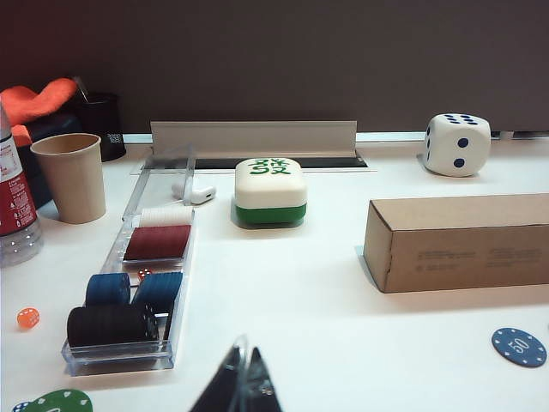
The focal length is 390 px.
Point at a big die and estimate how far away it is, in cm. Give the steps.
Position in the image: (456, 144)
Edges: (451, 176), (463, 114)
Size in pixels = sqrt((463 - 451)**2 + (176 - 114)**2) = 63 px
True size ~ 10.2 cm
Depth = focal length * true size / size in pixels = 390 * 10.2 / 63 = 63.1 cm
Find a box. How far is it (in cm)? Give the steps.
Position in the image: (463, 243)
Edges: (455, 197), (458, 289)
Size in pixels = sqrt((458 - 455)**2 + (289 - 197)**2) = 92 px
True size ~ 9.0 cm
Depth = focal length * true size / size in pixels = 390 * 9.0 / 92 = 38.2 cm
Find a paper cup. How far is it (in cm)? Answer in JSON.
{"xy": [73, 176], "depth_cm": 44.2}
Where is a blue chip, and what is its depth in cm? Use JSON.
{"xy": [519, 348], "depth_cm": 30.6}
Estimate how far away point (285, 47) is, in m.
0.665
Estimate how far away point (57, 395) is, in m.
0.266
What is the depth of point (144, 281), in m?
0.317
